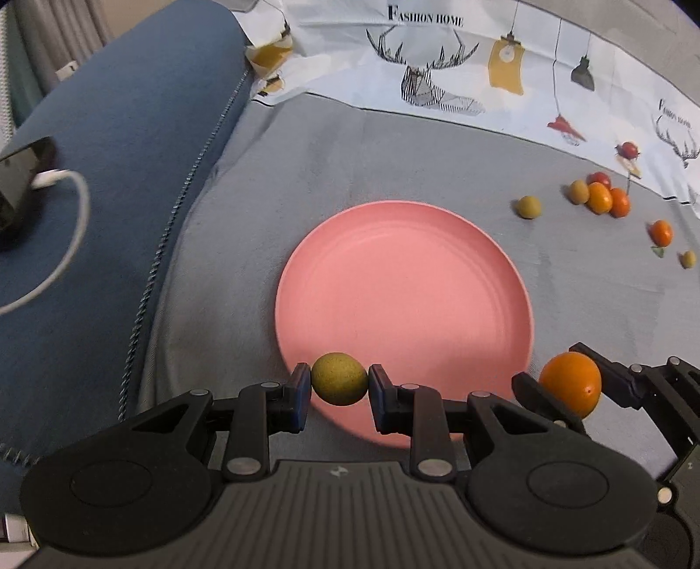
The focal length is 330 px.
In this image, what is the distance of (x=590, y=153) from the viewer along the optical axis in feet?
1.186

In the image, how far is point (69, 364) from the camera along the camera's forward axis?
13.6 cm

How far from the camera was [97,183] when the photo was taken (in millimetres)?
160

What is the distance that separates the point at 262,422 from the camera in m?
0.078

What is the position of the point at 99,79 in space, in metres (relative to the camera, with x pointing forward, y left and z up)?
(0.184, 0.219, 0.193)

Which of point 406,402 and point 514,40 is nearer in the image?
point 406,402

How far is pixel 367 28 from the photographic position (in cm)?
39.6

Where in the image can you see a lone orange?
(661, 233)

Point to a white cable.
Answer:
[82,227]

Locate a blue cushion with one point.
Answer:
[110, 197]

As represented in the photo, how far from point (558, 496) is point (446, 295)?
0.219 meters

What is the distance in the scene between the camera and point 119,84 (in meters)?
0.188

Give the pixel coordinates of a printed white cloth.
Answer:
(460, 57)

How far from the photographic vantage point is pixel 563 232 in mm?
297

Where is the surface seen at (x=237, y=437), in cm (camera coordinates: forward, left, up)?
(7.0, 2.5, -3.5)

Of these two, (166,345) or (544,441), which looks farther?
(166,345)

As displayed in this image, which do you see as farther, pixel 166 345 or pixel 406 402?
pixel 166 345

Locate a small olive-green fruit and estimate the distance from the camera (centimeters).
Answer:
(340,379), 13.1 centimeters

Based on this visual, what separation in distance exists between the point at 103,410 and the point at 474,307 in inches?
11.23

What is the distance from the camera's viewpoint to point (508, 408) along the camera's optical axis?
0.083 meters

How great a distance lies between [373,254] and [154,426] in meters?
0.220

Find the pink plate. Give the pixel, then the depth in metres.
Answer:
[405,280], 0.260 metres

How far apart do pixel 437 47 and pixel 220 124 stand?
1.169 feet
